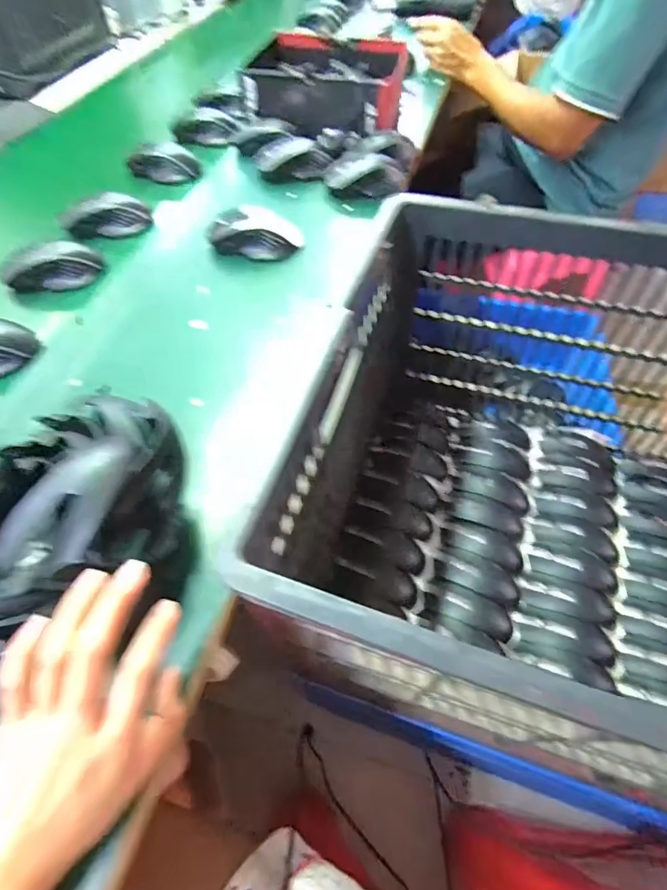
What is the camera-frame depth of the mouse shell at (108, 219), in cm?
62.6
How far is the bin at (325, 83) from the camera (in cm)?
76.4
